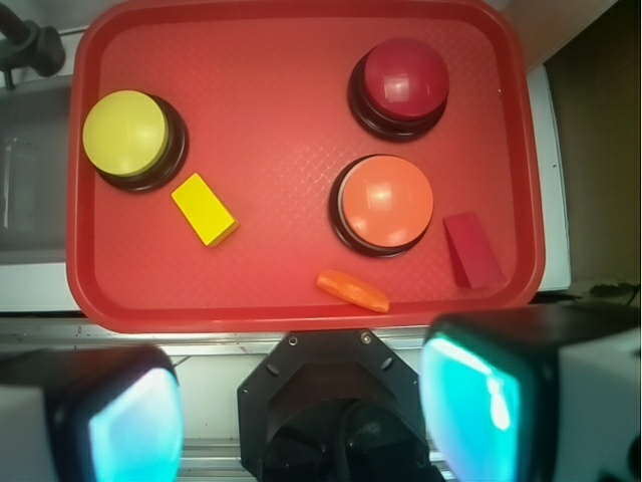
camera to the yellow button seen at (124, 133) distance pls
11 in
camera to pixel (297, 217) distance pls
12 in
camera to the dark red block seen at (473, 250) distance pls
11 in
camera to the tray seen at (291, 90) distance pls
12 in
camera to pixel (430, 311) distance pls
11 in
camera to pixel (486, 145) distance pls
12 in
